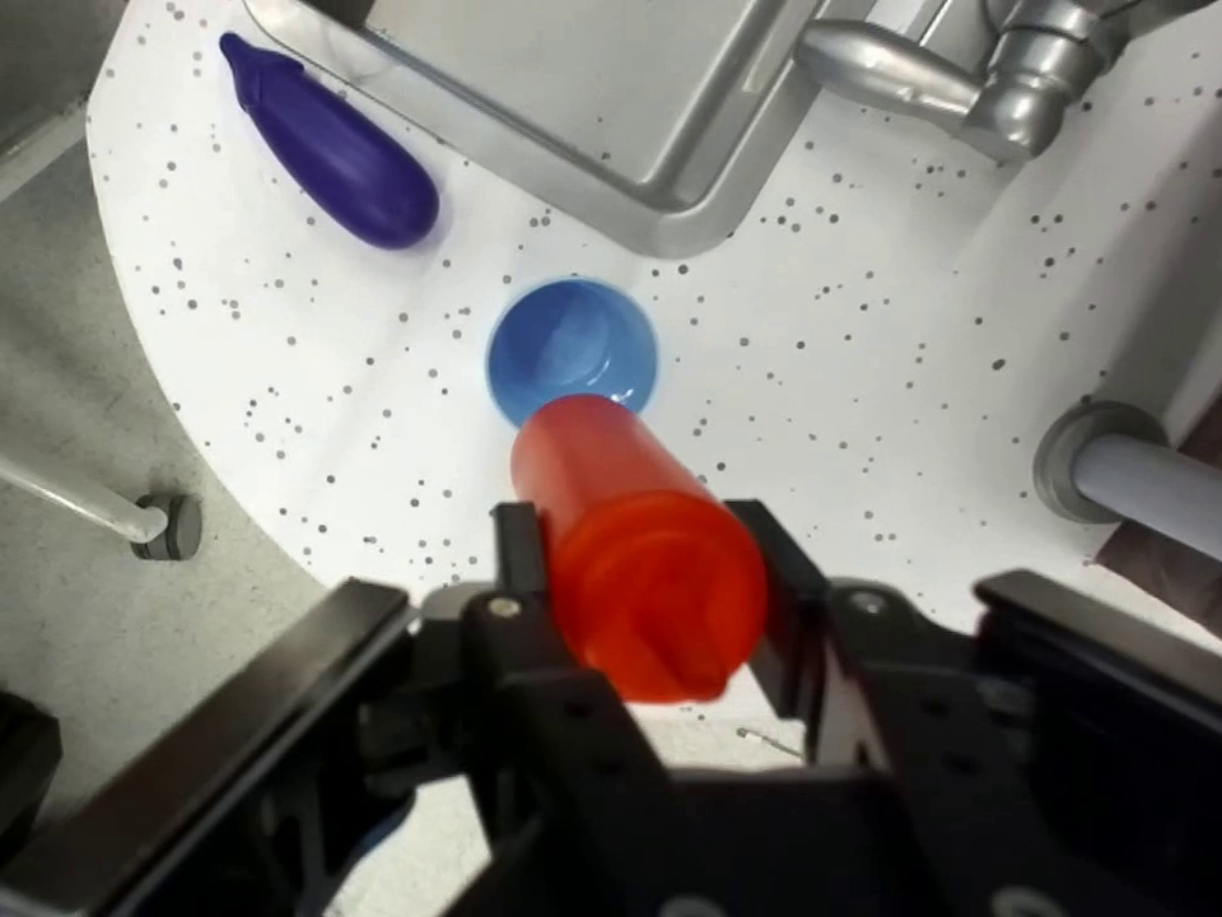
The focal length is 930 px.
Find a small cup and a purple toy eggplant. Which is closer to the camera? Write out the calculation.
Small cup: at (575, 334), depth ≈ 25.1 cm
Purple toy eggplant: at (336, 161), depth ≈ 28.5 cm
Comparison: 25.1 < 28.5
Closer to the camera: small cup
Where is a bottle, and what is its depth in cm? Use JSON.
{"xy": [661, 592], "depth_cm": 14.1}
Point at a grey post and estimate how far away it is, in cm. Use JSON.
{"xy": [1183, 504], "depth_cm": 27.9}
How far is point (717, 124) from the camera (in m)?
0.341
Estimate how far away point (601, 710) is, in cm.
9.5
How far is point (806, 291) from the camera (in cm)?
31.5
